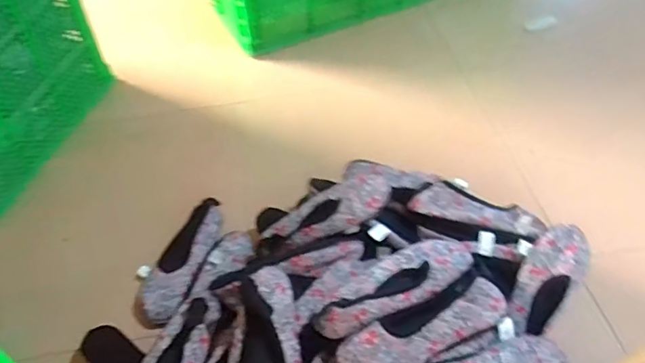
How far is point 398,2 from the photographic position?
1.650 meters

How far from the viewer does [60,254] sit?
1254 millimetres

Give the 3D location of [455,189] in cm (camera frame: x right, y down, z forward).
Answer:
(23.4, 1.5, 94.7)

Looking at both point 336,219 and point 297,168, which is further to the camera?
point 297,168

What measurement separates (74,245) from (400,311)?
84.9 cm

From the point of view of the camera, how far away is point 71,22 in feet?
4.091

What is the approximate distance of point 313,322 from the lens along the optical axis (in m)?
0.797

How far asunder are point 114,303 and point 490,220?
88.5 centimetres

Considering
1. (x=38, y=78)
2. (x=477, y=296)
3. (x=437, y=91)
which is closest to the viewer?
(x=477, y=296)

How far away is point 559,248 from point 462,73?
0.770 m

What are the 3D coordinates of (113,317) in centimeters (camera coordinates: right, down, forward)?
(-49.1, 31.9, 126.4)

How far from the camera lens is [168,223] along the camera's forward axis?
52.57 inches

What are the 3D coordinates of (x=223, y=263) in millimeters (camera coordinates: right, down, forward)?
(-173, 143, 947)

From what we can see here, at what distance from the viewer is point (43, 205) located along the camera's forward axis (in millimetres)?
1252

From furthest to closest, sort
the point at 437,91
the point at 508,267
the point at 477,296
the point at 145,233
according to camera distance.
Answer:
the point at 437,91 → the point at 145,233 → the point at 508,267 → the point at 477,296

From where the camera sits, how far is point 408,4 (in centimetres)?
165.9

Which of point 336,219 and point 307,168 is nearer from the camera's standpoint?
point 336,219

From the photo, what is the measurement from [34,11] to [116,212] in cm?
48.0

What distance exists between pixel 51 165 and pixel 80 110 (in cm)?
15.7

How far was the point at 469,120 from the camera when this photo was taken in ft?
4.745

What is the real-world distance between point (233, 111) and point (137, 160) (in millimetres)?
267

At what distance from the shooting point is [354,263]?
0.879 m

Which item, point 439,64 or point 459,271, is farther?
point 439,64
